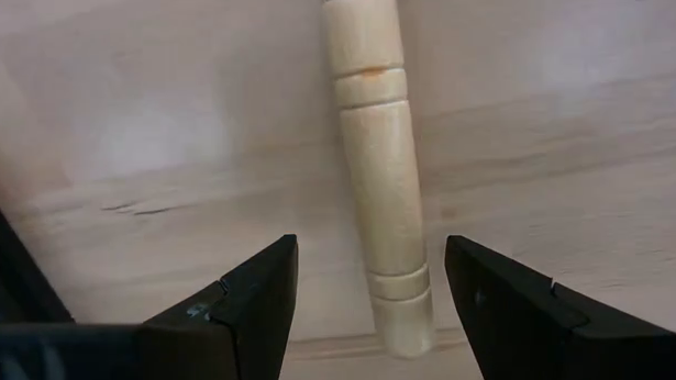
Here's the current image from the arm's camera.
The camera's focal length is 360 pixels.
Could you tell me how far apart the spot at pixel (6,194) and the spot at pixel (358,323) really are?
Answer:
0.144 meters
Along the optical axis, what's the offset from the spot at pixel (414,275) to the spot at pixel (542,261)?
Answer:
0.026 meters
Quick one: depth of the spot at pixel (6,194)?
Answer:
0.132 meters
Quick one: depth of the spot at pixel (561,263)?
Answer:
0.132 meters
